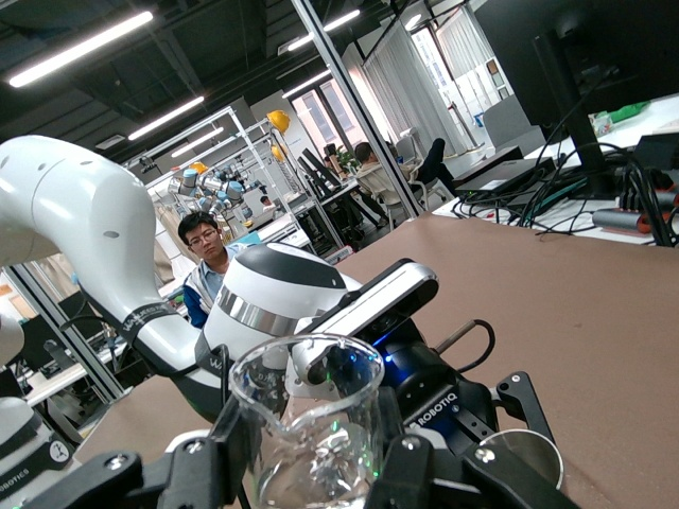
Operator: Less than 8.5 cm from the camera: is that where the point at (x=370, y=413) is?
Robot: No
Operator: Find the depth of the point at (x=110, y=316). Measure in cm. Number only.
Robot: 40.3
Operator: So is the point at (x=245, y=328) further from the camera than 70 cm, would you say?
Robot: No
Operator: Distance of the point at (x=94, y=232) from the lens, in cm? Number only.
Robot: 40.6
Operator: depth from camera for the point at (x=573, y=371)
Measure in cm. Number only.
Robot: 43.0
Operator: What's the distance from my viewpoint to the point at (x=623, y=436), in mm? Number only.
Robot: 340
